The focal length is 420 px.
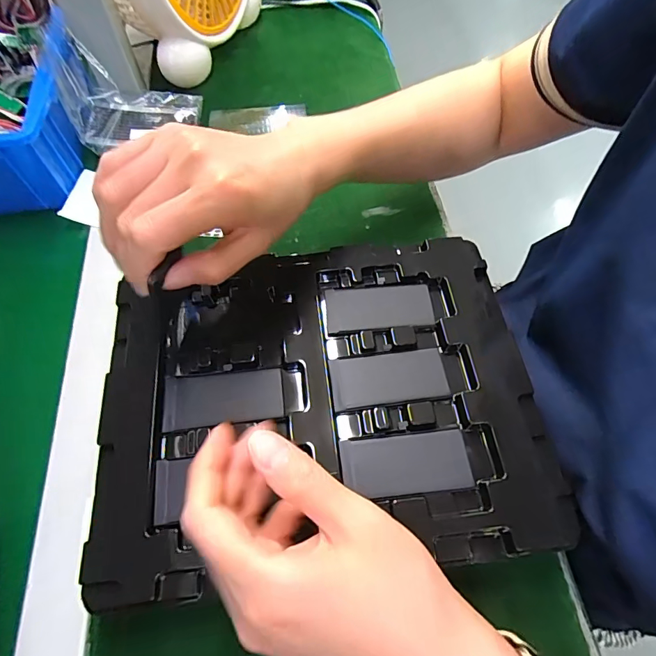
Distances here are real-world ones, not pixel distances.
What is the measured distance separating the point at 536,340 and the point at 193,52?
46.7cm

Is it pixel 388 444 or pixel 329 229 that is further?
pixel 329 229

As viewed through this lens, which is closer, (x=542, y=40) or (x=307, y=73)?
(x=542, y=40)

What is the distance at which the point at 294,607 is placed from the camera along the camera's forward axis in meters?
0.153

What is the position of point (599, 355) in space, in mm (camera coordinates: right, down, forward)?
(150, 15, 231)

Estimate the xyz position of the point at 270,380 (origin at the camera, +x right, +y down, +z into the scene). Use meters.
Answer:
(-0.039, 0.035, 0.282)

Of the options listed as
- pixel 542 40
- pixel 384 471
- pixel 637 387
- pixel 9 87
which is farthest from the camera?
pixel 9 87

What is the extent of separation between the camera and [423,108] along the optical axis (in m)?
0.320

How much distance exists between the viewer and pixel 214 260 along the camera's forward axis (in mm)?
232

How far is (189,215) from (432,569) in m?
0.193

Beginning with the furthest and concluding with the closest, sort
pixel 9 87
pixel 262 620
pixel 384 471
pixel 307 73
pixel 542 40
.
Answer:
pixel 307 73 → pixel 9 87 → pixel 542 40 → pixel 384 471 → pixel 262 620

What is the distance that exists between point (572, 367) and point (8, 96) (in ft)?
1.690

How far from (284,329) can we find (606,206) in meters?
0.221

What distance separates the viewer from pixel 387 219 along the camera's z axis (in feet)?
1.335

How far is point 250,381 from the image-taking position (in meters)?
0.281

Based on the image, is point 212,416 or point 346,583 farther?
point 212,416

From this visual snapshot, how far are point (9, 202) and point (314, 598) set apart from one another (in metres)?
0.439

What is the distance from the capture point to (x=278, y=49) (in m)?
0.544

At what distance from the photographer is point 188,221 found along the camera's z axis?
20.4cm

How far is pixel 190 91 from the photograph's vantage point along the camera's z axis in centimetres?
48.2

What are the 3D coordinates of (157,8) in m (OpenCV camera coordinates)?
(-0.171, -0.321, 0.423)

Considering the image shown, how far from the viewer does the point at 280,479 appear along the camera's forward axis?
174 millimetres

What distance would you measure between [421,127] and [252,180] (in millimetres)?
174
